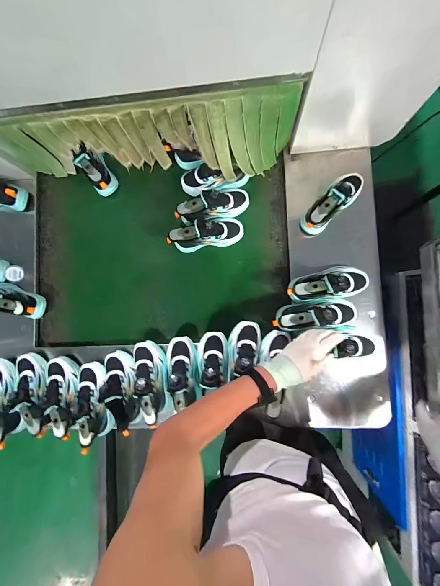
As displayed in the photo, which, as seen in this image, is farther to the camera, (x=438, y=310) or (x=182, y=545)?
(x=438, y=310)

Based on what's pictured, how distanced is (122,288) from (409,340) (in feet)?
3.201

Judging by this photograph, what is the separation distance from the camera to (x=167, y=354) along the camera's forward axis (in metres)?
0.703

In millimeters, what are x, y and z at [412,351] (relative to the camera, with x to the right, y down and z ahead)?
(561, 170, 743)

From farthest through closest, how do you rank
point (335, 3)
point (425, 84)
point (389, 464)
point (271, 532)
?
point (389, 464)
point (425, 84)
point (335, 3)
point (271, 532)

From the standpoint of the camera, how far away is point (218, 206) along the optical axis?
0.706 m

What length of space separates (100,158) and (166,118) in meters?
0.303

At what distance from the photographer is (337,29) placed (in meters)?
0.420

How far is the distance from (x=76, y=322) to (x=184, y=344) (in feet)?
1.395

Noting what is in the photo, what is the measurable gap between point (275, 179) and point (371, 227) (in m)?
0.301

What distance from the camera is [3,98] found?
681 millimetres

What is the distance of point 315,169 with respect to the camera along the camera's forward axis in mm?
747

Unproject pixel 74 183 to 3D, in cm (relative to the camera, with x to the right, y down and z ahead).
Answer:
(-46.9, -35.4, 82.4)

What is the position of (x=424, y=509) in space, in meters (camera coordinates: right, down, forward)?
(0.563, 0.597, 0.703)

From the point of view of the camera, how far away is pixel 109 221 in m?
0.947

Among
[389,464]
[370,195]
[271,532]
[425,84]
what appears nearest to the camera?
[271,532]

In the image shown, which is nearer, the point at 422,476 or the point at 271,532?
the point at 271,532

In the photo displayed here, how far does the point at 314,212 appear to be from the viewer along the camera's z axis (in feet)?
2.099

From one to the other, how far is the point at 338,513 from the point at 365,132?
85.5 cm

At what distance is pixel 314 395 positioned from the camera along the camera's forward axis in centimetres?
68.5

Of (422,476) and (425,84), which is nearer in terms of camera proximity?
(425,84)

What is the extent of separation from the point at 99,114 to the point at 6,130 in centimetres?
26.1

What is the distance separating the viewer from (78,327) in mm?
863
